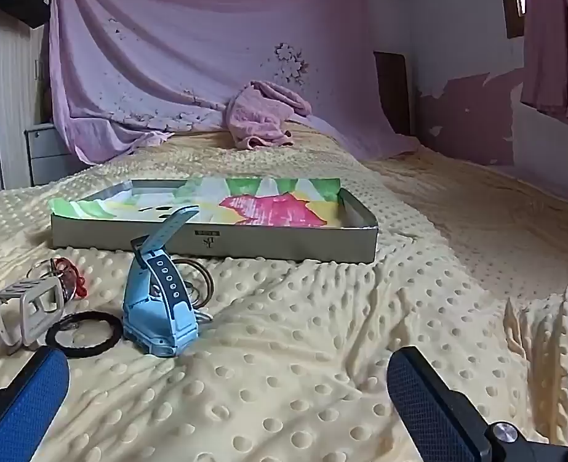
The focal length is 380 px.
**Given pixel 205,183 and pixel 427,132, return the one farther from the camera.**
pixel 427,132

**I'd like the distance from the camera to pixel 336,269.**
34.2 cm

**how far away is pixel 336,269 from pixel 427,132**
170.8 cm

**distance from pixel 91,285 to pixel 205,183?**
30.9 cm

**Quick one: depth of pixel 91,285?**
29.4 cm

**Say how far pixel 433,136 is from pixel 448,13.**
61.8 cm

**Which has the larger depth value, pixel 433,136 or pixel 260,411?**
pixel 433,136

